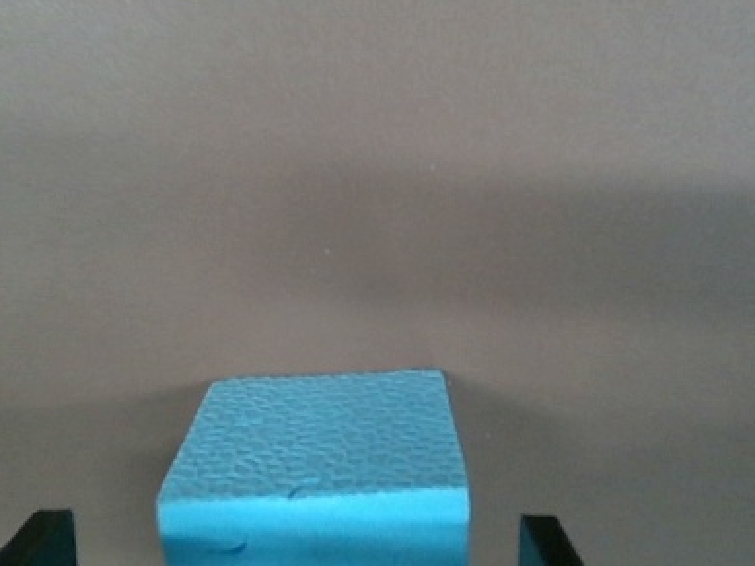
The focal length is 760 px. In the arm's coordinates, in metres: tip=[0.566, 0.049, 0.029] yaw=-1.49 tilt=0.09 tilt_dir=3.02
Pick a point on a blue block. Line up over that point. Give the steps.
Blue block: pixel (316, 493)
Where the gripper would land: (303, 531)
Gap right in the image ≈ 0.005 m
Gap up in the image ≈ 0.022 m
Image right, in the arm's axes = (cos(yaw), sin(yaw)) = (cos(-1.49), sin(-1.49)) = (0.081, -0.997)
Image up, in the arm's axes = (-sin(yaw), cos(yaw)) = (0.997, 0.081)
Move = gap right · image right + gap up · image up = 0.005 · (0.081, -0.997) + 0.022 · (0.997, 0.081) = (0.022, -0.003) m
Goal = tip + move = (0.566, 0.049) + (0.022, -0.003) = (0.588, 0.046) m
Distance to move = √(0.022² + (-0.003)²) = 0.022 m
Already lined up (within 0.02 m)? 0.022 ≥ 0.02, so no
